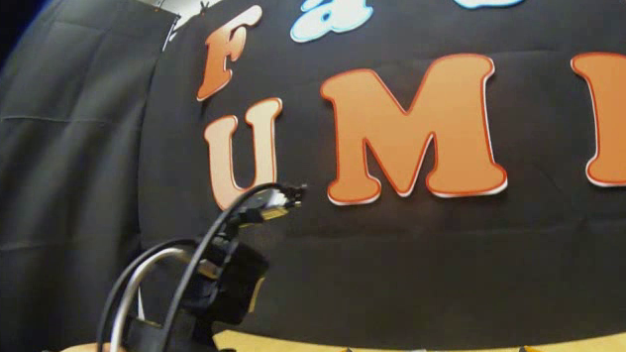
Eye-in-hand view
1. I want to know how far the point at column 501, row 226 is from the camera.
about 472 millimeters
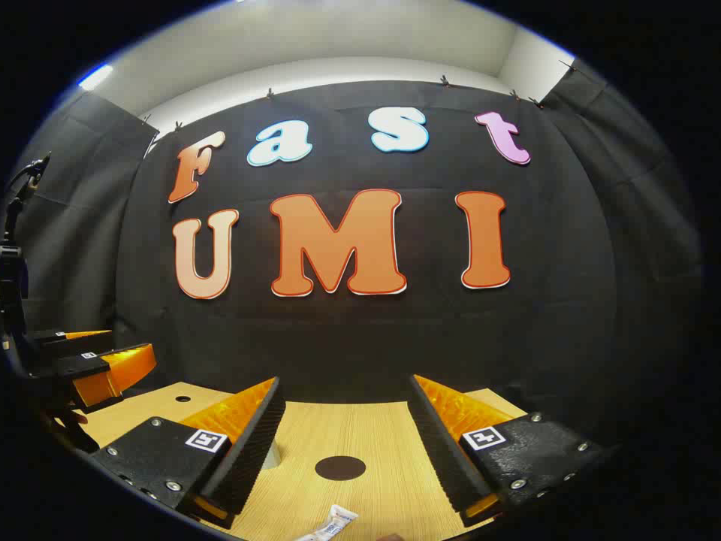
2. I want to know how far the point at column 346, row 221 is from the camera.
about 600 millimeters
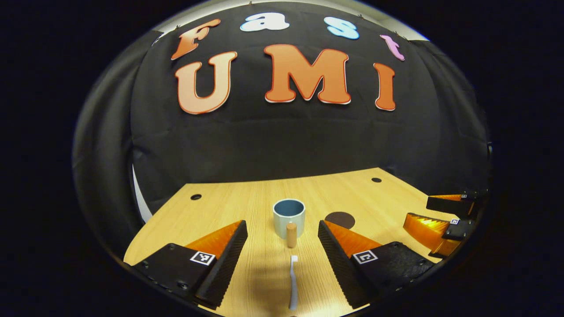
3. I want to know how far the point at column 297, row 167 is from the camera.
about 674 millimeters
